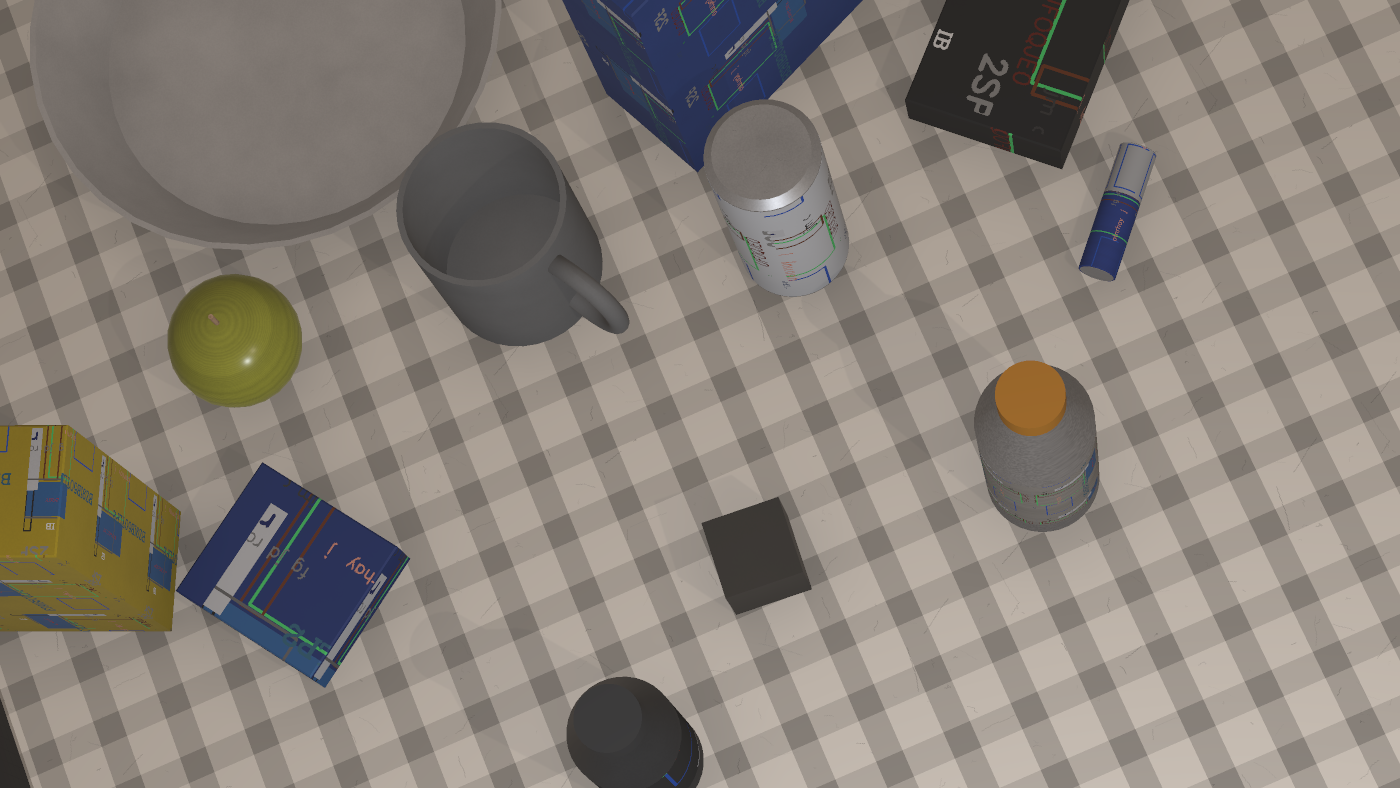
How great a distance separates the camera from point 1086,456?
1349 millimetres

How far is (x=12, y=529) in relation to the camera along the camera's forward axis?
133.4cm

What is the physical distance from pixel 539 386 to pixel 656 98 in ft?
0.516

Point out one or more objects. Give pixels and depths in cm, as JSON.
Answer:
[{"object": "block", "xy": [756, 556], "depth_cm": 141.4}, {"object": "can", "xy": [777, 197], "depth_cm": 135.7}]

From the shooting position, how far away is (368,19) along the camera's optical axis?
1553 millimetres

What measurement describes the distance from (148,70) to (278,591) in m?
0.292

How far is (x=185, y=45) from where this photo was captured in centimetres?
156.4

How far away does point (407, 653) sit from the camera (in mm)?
1464

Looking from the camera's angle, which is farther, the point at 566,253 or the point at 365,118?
the point at 365,118

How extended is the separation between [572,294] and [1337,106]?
37.7cm

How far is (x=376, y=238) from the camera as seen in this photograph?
152.4cm

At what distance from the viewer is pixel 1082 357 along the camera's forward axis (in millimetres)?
1456

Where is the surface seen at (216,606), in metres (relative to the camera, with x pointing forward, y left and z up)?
(1.455, 0.229, -0.101)

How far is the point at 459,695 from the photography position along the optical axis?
1.455 meters

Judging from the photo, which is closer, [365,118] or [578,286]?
[578,286]

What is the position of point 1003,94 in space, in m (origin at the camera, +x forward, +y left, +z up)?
(1.470, -0.145, 0.143)

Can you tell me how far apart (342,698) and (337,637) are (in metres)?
0.036
